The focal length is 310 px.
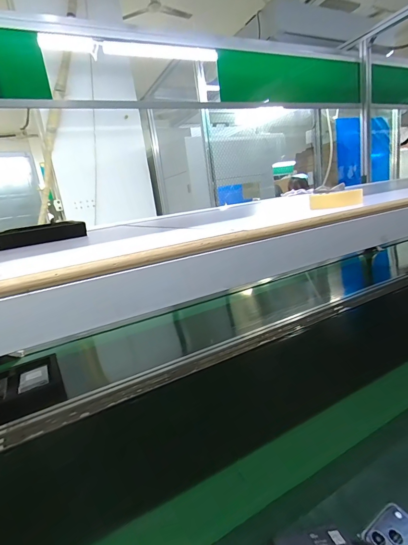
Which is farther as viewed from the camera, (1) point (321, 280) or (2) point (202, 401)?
(1) point (321, 280)

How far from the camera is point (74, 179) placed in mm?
2383

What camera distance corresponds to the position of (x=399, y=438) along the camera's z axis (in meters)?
0.550

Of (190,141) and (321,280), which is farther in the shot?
(321,280)

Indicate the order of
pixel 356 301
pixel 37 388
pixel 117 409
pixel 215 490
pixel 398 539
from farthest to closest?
pixel 356 301 > pixel 37 388 > pixel 117 409 > pixel 215 490 > pixel 398 539

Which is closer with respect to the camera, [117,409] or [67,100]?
[117,409]

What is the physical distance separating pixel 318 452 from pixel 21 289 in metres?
0.595

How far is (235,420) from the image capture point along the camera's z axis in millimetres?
780

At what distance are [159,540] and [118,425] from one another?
301mm

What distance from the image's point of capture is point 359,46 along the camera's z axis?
1502 millimetres

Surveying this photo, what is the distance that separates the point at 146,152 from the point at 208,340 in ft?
5.283

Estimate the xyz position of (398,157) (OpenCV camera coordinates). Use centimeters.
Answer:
(148.8, -87.7, 235.1)

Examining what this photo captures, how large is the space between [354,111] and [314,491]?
6.227 ft

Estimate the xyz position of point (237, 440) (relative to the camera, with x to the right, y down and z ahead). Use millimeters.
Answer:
(85, 424, 773)

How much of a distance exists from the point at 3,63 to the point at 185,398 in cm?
116.9

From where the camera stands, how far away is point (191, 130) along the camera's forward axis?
2.135 meters

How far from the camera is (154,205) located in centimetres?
257.1

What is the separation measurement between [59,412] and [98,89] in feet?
7.801

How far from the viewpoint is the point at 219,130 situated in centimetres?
252.2

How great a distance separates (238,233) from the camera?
365mm

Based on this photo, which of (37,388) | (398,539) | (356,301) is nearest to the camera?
(398,539)

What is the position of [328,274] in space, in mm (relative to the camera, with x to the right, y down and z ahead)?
(937, 13, 2307)

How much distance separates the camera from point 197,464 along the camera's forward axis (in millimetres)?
770
